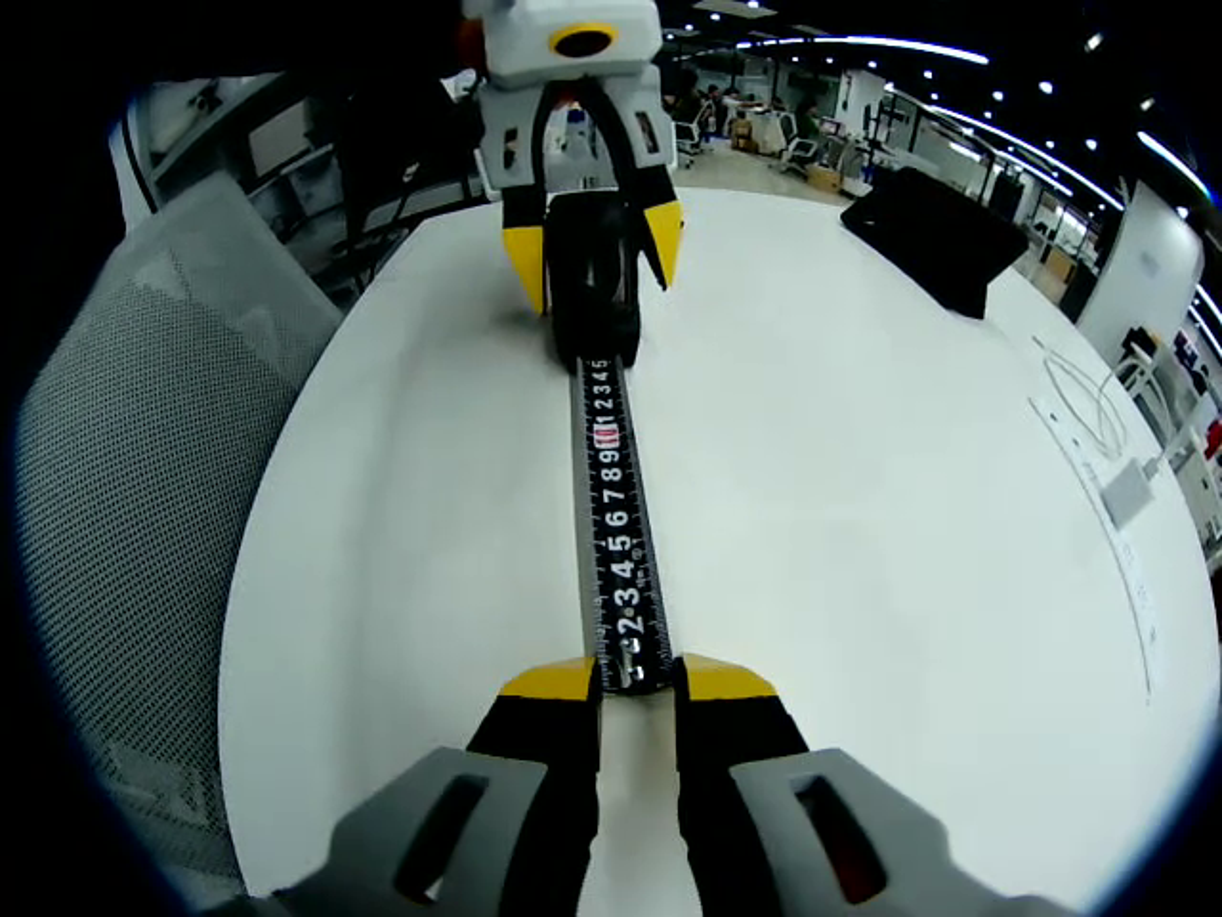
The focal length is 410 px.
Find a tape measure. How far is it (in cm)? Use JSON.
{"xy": [631, 616], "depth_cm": 12.7}
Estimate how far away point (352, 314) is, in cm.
27.4
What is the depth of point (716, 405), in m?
0.196
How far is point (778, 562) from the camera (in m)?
0.146
